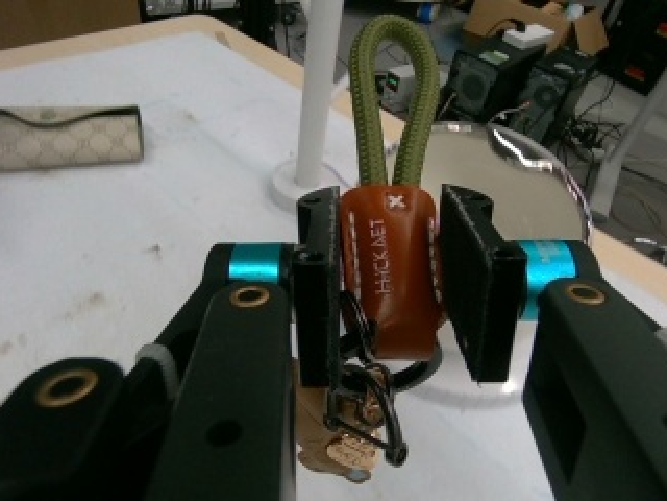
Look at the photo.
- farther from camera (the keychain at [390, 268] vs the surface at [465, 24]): The surface at [465, 24]
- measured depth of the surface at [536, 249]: 84 millimetres
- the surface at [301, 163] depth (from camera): 353 millimetres
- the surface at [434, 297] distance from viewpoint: 104 millimetres
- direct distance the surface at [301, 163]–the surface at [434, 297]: 265 millimetres
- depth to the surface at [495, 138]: 247 millimetres
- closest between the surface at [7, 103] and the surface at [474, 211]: The surface at [474, 211]
